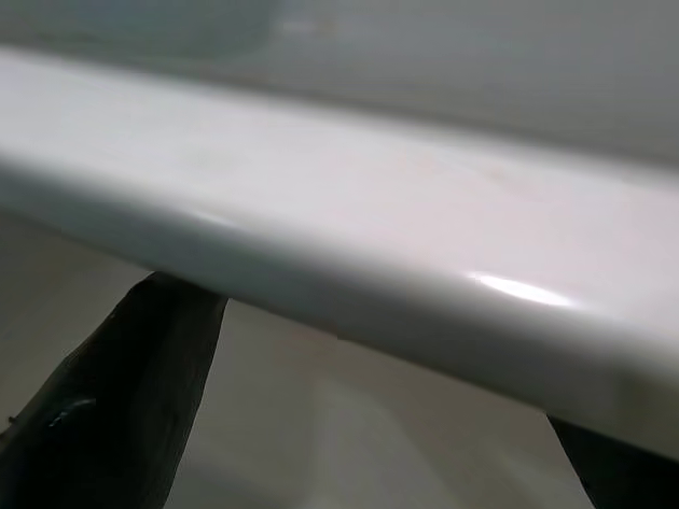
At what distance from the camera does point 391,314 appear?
around 6.5 centimetres
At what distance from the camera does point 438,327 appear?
around 6.4 centimetres
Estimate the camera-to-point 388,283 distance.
around 6.2 centimetres
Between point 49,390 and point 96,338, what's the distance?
around 0.9 centimetres
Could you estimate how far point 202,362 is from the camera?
around 8.3 centimetres
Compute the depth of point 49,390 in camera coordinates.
around 6.1 centimetres
